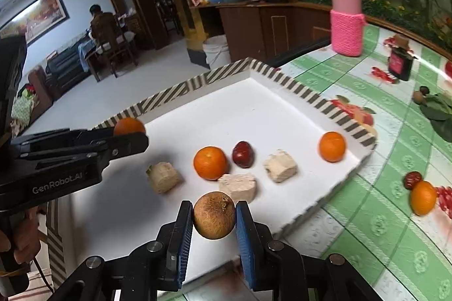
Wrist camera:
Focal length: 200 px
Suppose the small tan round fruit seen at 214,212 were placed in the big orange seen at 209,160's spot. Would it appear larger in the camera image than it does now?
no

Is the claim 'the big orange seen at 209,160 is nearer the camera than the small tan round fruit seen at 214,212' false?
yes

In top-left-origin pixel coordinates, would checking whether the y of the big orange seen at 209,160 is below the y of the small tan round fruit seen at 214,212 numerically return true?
yes

